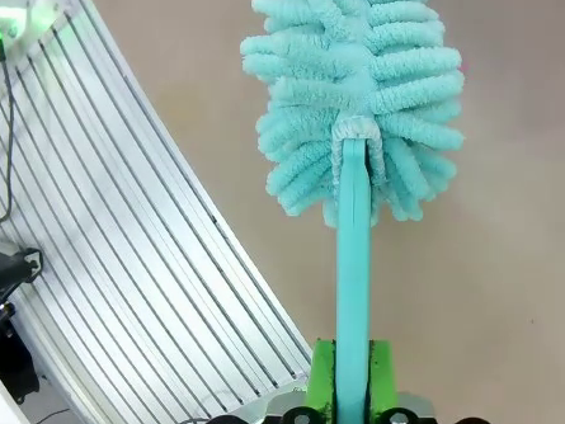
From the lens, the teal handle at (349, 248) is about 0.12 m away.
Of pixel (333, 139) and pixel (217, 323), the one sitting further away is pixel (217, 323).
Depth-wise, pixel (106, 152) exceeds pixel (532, 284) by 0.24 m.
The estimated distance from the teal handle at (349, 248) to pixel (532, 284) is 0.28 m.
Of pixel (219, 133) and pixel (116, 206), the lower depth value goes to pixel (219, 133).
From the lens, pixel (119, 78) is about 0.54 m away.
Straight-line distance, pixel (106, 152) to pixel (119, 78): 0.10 m.
